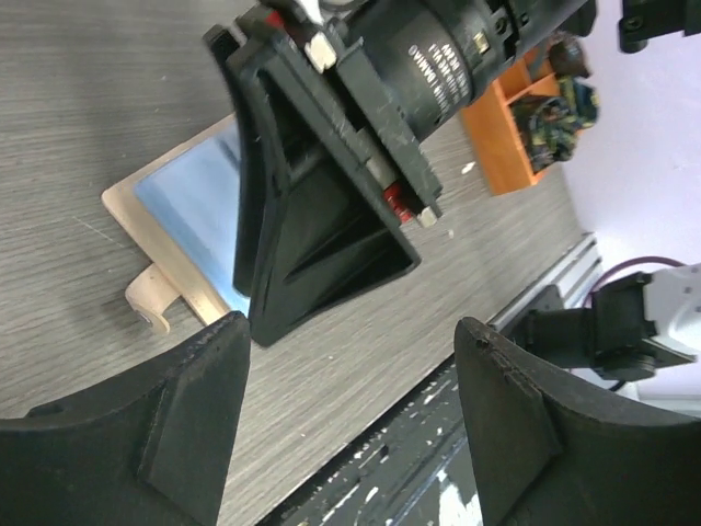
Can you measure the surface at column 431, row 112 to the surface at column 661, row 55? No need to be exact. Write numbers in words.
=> sixty centimetres
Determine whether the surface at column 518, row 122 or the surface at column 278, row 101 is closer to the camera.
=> the surface at column 278, row 101
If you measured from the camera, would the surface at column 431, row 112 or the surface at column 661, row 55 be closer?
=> the surface at column 431, row 112
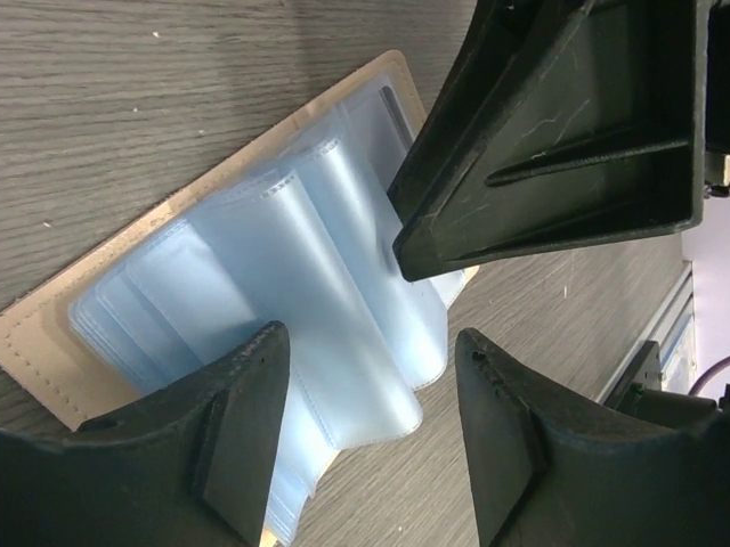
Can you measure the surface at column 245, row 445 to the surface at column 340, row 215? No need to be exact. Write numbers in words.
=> six centimetres
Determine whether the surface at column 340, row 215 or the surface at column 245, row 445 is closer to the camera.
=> the surface at column 245, row 445
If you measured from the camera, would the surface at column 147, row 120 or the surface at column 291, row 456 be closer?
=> the surface at column 147, row 120
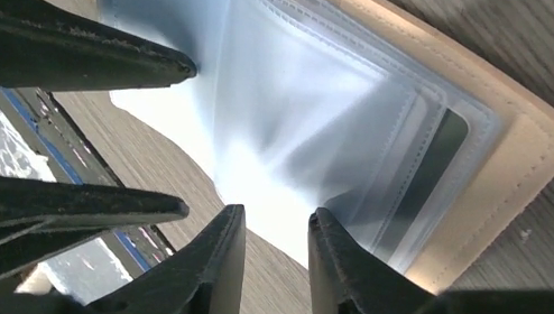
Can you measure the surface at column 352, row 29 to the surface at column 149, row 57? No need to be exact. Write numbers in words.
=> seven centimetres
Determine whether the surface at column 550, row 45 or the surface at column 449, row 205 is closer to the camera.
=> the surface at column 550, row 45
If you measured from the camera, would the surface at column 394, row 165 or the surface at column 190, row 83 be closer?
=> the surface at column 394, row 165
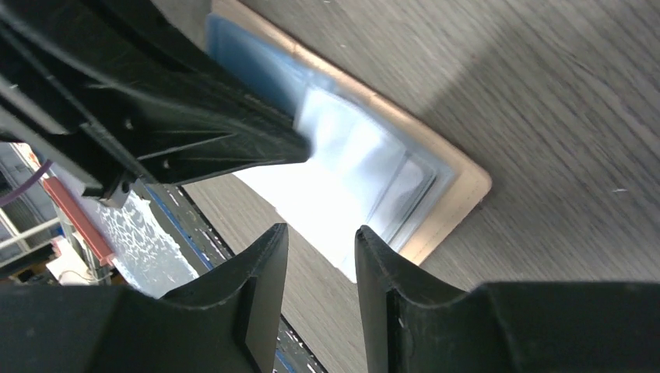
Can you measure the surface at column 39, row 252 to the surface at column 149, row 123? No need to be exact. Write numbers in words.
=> four hundred eight centimetres
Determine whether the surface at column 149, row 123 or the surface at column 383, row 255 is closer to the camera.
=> the surface at column 383, row 255
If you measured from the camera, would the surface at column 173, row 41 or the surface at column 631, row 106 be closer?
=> the surface at column 631, row 106
